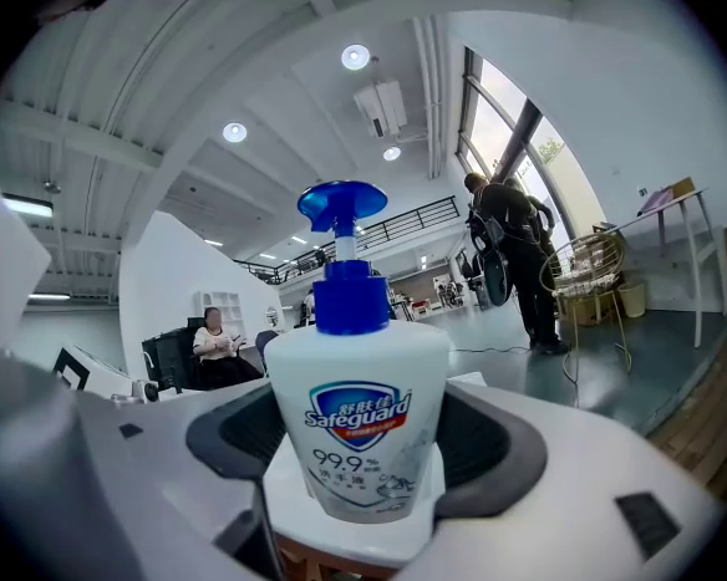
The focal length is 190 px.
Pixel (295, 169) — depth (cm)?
Its depth is about 556.4 centimeters.

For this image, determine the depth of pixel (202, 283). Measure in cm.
About 316.1 centimeters from the camera.

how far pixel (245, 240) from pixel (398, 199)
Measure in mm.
It's about 6651 millimeters.

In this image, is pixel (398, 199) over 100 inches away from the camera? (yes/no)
yes

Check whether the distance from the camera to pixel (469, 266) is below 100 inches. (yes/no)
no

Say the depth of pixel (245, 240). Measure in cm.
741.6 centimeters, roughly.

